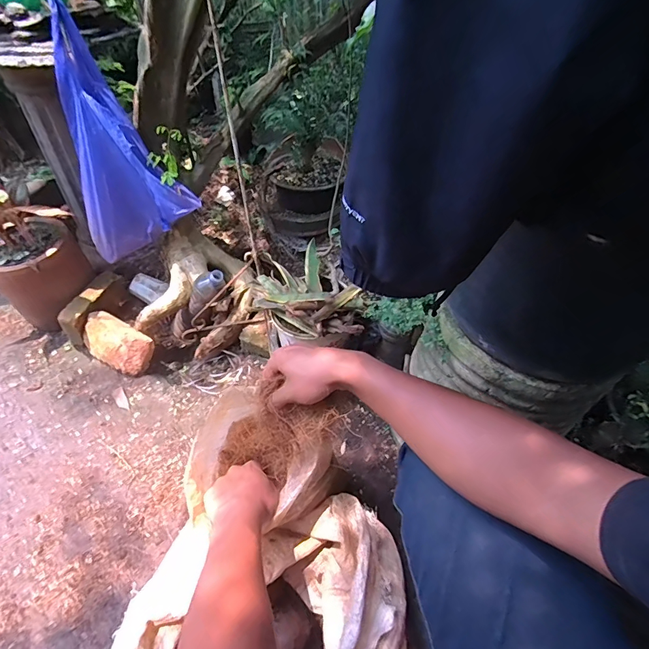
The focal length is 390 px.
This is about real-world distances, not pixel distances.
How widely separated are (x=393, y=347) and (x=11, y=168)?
1617 mm

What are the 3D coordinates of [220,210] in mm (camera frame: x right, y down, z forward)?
(-385, -422, 1444)

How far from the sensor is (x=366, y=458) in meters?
0.84

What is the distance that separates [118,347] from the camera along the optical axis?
97.9 cm

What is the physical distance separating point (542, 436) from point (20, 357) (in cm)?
122.7

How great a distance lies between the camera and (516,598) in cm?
35.3

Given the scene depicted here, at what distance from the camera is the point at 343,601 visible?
1.994 feet

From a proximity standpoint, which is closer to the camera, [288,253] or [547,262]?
[547,262]

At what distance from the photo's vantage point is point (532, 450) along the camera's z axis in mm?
340

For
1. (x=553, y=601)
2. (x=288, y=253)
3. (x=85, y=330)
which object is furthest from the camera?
(x=288, y=253)

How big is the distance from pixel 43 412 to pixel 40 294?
286 millimetres

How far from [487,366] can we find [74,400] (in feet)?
3.10

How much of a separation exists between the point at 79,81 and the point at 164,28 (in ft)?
0.71

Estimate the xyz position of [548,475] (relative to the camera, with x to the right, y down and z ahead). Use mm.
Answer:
(190, 128, 331)

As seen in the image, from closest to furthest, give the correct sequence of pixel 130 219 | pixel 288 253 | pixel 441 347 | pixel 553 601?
pixel 553 601 → pixel 441 347 → pixel 130 219 → pixel 288 253

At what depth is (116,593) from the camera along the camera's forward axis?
69.4 centimetres

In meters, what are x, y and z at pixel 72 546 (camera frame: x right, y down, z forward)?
(-0.482, 0.423, 0.745)

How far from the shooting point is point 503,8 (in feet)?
0.52

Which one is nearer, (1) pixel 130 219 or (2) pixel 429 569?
(2) pixel 429 569

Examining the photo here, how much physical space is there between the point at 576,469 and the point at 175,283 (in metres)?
0.93

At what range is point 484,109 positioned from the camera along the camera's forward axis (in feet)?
0.61

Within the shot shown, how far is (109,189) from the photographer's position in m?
0.87

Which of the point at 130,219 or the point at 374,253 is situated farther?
the point at 130,219
